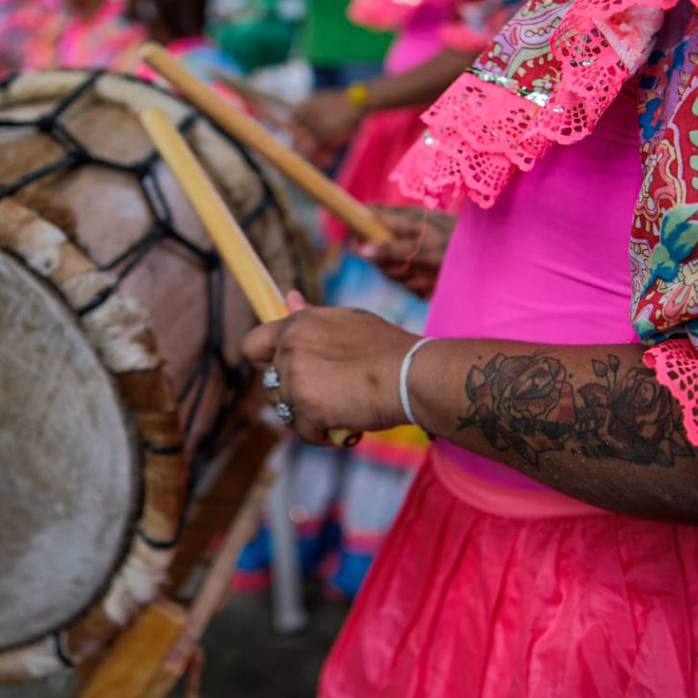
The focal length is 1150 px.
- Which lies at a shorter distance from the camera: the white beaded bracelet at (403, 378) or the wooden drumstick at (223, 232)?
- The white beaded bracelet is in front.
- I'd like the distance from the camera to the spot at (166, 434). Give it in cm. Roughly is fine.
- Close to 92 cm.
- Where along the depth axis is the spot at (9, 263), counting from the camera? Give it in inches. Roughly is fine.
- The camera is 36 in from the spot at (9, 263).
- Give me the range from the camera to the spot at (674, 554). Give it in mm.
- About 794 mm.
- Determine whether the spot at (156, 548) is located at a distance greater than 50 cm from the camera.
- Yes.
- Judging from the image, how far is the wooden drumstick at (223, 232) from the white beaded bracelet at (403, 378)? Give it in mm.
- roughly 247 mm
